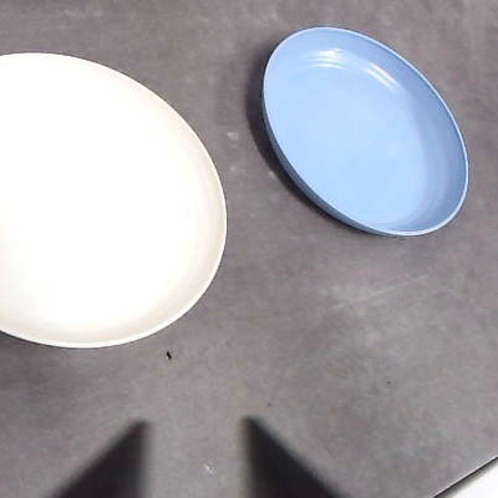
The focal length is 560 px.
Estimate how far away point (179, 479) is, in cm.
33.1
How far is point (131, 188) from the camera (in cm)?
38.5
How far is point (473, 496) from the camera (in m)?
0.40
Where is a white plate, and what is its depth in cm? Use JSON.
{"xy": [55, 198], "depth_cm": 36.2}
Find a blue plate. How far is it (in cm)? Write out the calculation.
Pixel: (365, 131)
Edges: (275, 47), (450, 222)
Size in the image = √((450 − 275)² + (222 − 47)²) = 247 px
Actual size ≈ 20.1 cm
Depth = focal length × actual size / size in the image = 560 × 20.1 / 247 = 45.6 cm
